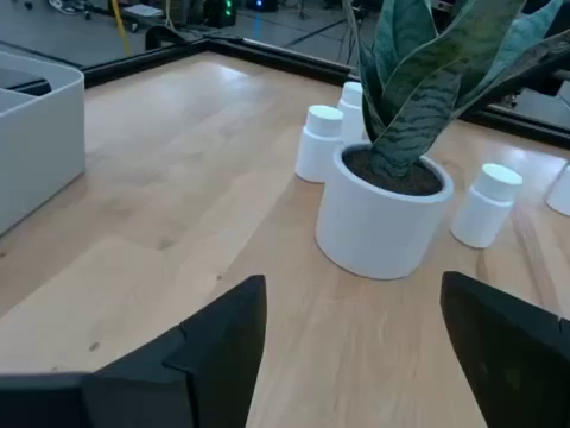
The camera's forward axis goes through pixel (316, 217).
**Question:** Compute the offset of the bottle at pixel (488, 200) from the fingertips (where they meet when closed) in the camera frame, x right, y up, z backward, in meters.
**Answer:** (0.139, 0.034, -0.222)

